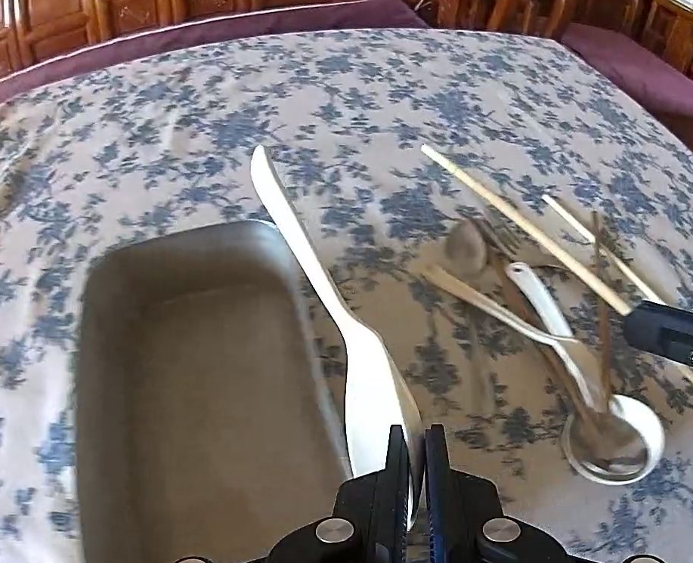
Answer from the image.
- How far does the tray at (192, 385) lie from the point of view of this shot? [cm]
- 25.4 centimetres.
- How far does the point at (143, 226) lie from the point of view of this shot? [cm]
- 34.7 centimetres.
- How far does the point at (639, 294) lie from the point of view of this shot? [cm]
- 30.5 centimetres.
